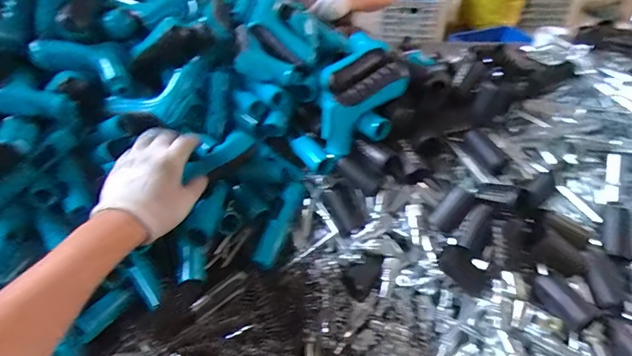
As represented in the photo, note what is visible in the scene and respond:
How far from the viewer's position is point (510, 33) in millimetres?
2332

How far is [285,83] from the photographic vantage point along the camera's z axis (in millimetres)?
538

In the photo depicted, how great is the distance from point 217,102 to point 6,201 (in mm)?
276

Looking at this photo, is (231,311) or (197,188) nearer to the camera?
(197,188)

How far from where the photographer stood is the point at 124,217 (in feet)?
1.194

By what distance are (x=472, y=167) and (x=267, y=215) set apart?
0.943 feet

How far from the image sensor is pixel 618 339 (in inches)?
16.10

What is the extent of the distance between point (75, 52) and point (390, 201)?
470 mm

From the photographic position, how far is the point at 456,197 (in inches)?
19.50

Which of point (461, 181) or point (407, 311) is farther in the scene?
point (461, 181)

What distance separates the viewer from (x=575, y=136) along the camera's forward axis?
55.0cm

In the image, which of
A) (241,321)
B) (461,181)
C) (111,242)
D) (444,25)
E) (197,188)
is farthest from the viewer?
(444,25)

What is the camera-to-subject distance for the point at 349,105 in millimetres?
499

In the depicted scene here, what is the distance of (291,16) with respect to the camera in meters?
0.569

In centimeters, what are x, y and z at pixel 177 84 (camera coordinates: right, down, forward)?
(-18.7, -12.6, 52.9)

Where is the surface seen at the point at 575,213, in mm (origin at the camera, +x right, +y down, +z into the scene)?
(369, 51, 558)

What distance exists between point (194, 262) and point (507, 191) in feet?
1.311

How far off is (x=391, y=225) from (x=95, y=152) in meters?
0.397

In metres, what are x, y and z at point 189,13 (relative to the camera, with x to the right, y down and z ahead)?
(-0.203, -0.265, 0.631)

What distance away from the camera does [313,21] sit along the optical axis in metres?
0.589

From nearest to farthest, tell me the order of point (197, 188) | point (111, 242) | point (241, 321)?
1. point (111, 242)
2. point (197, 188)
3. point (241, 321)

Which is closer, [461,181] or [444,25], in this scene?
[461,181]

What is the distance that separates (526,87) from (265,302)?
501 millimetres
